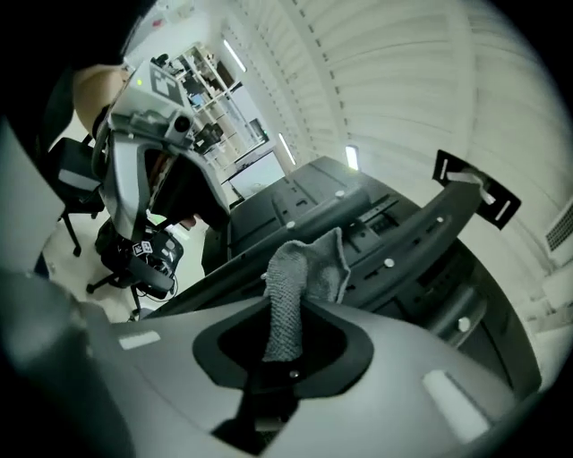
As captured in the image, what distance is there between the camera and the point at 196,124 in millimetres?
3036

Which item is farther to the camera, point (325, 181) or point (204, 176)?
point (325, 181)

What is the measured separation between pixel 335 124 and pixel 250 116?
3442mm

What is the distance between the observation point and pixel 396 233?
0.568ft

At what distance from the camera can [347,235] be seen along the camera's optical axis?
0.21 m

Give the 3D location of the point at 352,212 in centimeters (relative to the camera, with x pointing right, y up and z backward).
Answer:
(10.4, 2.7, -20.4)

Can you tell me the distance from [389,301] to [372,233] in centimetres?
10.3

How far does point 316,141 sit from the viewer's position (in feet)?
9.76

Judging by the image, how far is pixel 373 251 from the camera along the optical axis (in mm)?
175

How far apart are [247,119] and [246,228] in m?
4.97

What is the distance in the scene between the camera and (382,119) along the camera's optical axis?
44.46 inches

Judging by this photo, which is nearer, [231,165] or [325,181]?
[325,181]

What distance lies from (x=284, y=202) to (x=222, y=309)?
0.981ft

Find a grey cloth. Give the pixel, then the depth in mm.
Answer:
(300, 277), 108 mm

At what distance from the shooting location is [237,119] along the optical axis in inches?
140.70

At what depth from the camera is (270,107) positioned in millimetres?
3444

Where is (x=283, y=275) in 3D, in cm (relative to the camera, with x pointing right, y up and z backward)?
(-0.3, -3.8, -10.6)

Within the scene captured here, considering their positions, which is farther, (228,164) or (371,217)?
(228,164)
